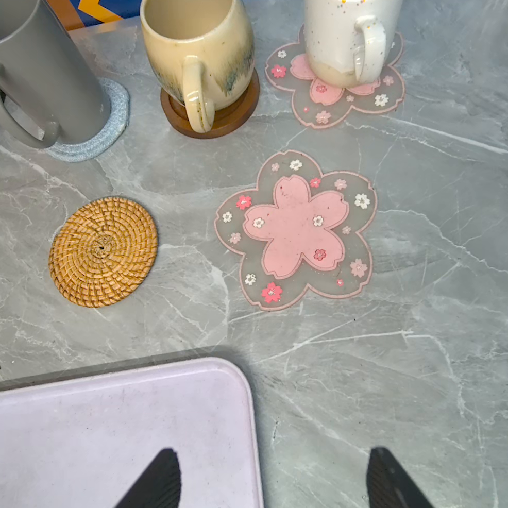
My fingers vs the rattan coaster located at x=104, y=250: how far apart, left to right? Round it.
left 7 inches

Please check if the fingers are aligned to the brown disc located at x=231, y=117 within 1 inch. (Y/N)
N

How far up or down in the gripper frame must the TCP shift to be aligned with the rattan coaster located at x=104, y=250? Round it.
down 2 inches

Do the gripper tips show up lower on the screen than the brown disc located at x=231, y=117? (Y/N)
Y

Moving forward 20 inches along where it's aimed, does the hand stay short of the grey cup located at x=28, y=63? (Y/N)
N

